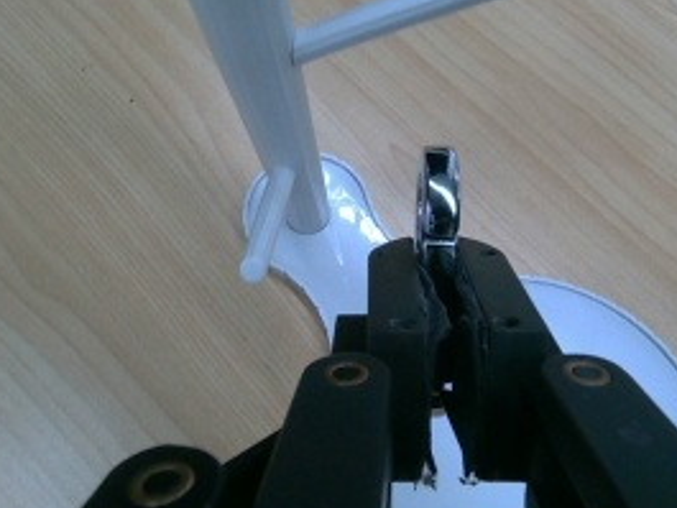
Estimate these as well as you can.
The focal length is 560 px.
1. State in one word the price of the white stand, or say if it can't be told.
Unknown
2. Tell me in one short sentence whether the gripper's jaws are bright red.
No, the gripper's jaws are black.
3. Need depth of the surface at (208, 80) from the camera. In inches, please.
11.4
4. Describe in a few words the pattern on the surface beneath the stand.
Light brown wood grain
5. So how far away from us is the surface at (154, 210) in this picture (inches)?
10.8
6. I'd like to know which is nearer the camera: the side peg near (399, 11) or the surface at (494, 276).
surface at (494, 276)
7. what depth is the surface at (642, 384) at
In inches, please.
9.0
